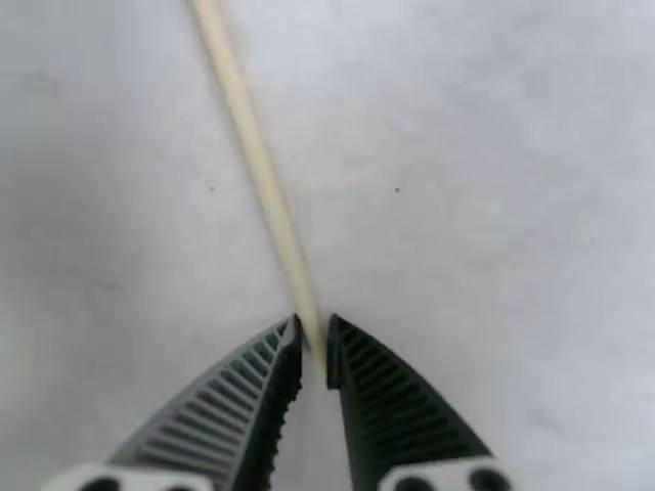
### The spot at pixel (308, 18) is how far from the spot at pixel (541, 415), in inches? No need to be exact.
5

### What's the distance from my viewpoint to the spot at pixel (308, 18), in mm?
106

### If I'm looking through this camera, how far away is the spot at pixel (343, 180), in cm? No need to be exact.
12

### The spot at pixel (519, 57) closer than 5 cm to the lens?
nope

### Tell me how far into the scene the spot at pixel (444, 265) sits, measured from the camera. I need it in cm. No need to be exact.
12

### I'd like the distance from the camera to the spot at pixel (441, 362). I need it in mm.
129

